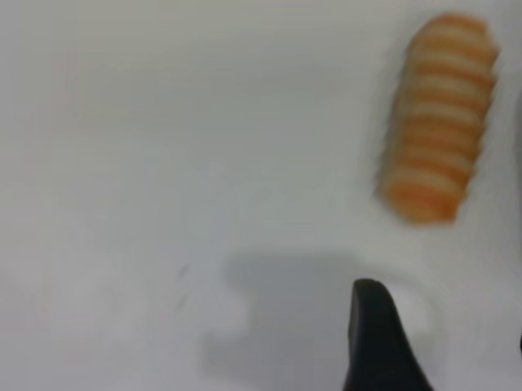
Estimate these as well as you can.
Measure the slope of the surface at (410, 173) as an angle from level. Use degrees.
25°

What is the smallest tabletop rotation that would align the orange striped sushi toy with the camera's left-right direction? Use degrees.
74°

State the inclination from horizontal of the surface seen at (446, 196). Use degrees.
27°

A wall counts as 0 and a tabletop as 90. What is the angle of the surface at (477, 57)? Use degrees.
70°

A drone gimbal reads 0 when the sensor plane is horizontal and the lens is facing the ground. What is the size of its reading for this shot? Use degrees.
13°

